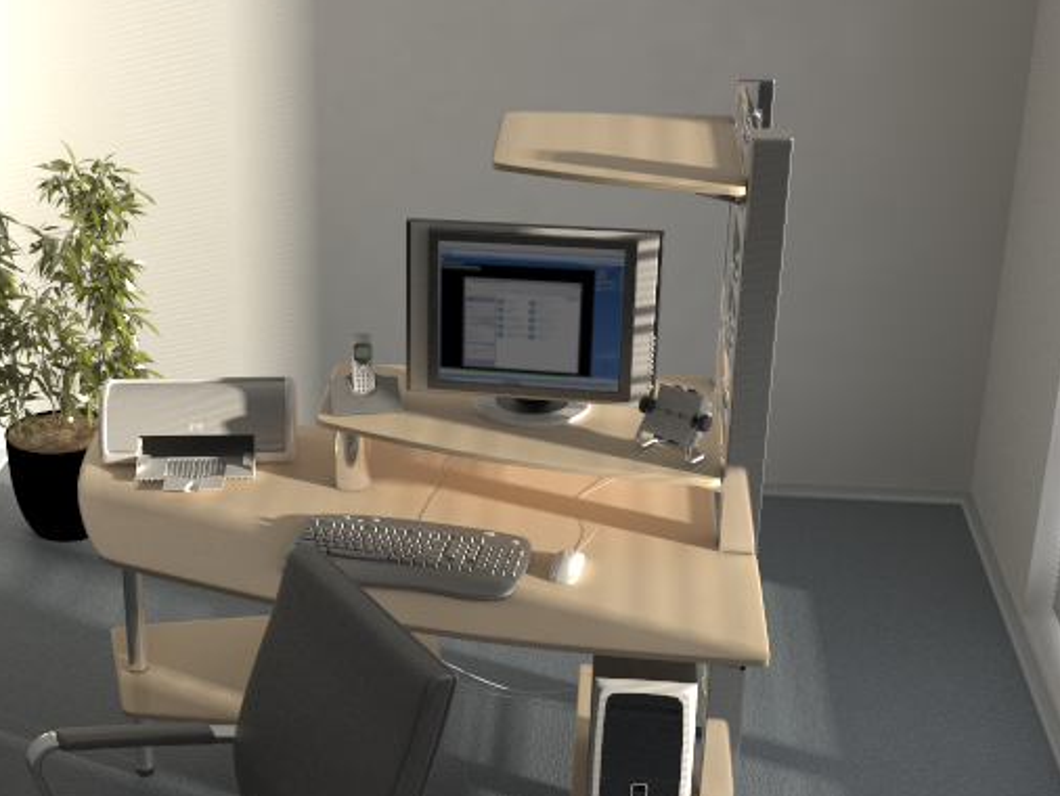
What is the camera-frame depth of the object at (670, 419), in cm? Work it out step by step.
Opposite edges: (667, 383), (649, 448)
Actual span across the view ≈ 13.3 cm
Span in pixels = √((667 - 649)² + (448 - 383)²) = 67 px
Focal length ≈ 1860 px
Depth = focal length × actual span / span in pixels = 1860 × 13.3 / 67 = 369.2 cm
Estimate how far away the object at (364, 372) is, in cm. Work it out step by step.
Opposite edges: (364, 332), (364, 414)
Actual span across the view ≈ 17.5 cm
Span in pixels = 414 - 332 = 82 px
Depth = focal length × actual span / span in pixels = 1860 × 17.5 / 82 = 397.0 cm
